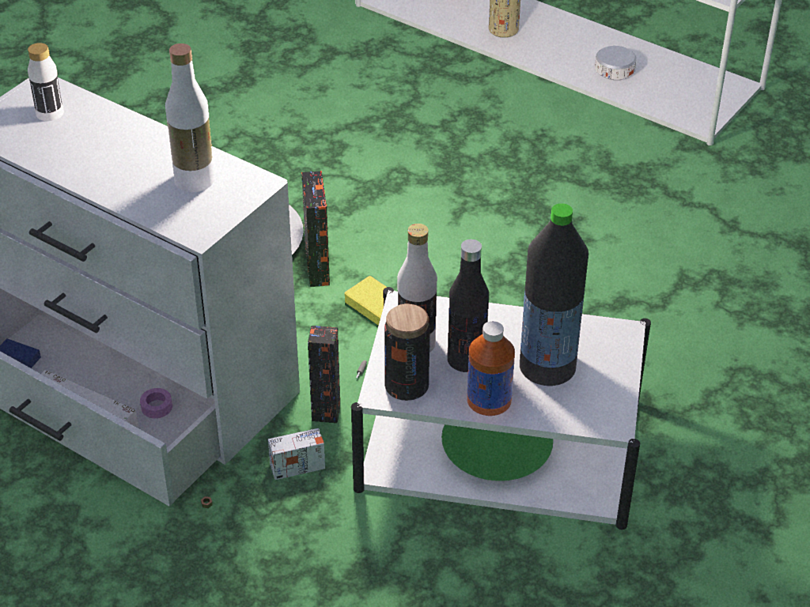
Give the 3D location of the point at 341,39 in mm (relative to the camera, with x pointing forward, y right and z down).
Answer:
(3431, -139, -574)

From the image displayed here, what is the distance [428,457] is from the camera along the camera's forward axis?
2529 millimetres

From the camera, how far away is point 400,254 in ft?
9.55

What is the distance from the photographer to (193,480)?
2.49 m

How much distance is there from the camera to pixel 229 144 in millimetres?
3155

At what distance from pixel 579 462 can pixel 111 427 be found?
2.424ft

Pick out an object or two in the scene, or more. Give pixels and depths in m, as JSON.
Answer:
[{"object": "bottle", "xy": [44, 84], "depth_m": 2.410}]

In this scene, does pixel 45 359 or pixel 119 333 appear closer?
pixel 119 333

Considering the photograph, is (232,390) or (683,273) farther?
(683,273)

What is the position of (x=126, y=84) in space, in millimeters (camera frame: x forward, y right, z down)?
(3304, -584, -458)

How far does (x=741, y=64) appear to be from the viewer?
3.37 m

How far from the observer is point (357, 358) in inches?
106.80

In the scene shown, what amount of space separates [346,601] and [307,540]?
0.13 m

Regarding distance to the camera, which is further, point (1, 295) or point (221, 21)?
point (221, 21)

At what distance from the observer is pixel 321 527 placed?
8.009 ft

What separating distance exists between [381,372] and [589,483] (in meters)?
0.38

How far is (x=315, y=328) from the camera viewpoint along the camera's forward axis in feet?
8.21

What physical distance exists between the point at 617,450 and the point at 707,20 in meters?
1.33
